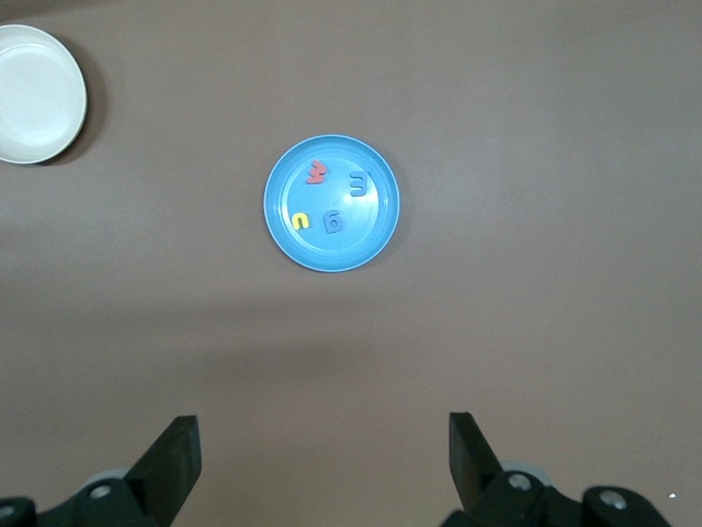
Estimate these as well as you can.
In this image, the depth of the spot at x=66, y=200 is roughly 25.7 inches.
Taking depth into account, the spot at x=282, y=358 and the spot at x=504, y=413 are 13.9 inches apart.
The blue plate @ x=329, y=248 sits 25.1 inches from the camera.
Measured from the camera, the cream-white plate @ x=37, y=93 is 25.2 inches away.
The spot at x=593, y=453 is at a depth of 25.7 inches.
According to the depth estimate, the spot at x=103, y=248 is 25.9 inches from the camera.
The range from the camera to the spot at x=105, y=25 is 24.9 inches.
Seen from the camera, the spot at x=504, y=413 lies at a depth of 25.7 inches.
